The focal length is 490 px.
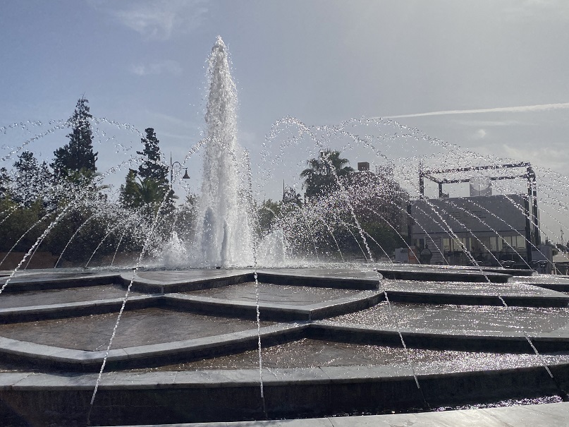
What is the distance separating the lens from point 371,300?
7605mm

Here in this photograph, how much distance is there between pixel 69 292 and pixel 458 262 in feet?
66.6

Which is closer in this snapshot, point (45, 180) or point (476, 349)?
point (476, 349)

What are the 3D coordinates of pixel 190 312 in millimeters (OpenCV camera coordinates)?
(-1366, 1427, 7148)

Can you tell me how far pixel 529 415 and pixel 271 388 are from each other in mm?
1992

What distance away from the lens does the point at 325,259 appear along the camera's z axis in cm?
2656

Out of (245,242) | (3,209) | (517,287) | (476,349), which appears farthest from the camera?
(3,209)

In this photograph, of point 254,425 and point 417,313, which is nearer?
point 254,425

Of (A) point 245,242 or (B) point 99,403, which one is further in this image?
(A) point 245,242

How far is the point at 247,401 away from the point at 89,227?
939 inches

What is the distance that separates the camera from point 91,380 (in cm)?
416

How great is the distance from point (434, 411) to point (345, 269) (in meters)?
7.68

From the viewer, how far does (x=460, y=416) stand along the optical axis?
12.2ft

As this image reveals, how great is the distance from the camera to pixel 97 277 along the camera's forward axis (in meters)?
9.80

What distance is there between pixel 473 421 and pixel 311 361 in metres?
1.74

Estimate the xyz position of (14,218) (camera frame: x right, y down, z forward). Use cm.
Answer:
(-1314, 24, 2406)

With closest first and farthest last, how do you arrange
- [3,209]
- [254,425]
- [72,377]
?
[254,425] < [72,377] < [3,209]

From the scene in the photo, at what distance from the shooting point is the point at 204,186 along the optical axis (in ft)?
53.0

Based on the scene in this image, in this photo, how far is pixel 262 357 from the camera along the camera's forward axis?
16.7ft

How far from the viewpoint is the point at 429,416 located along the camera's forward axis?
371cm

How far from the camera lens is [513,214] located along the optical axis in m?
28.4

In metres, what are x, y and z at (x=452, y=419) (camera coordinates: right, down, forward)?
(1.24, 1.52, 3.65)

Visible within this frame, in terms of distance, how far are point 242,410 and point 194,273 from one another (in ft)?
20.1
